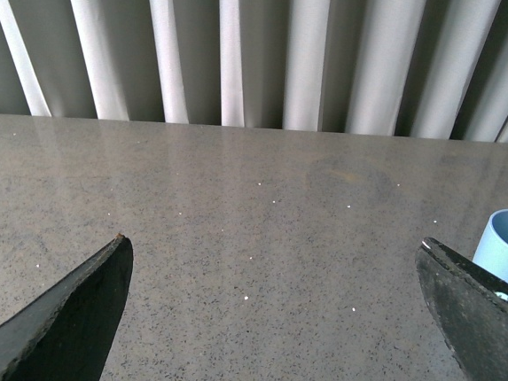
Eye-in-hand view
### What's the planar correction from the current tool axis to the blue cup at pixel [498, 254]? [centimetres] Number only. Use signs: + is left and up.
[-22.3, -14.9]

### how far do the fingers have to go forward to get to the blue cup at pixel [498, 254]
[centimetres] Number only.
15.6

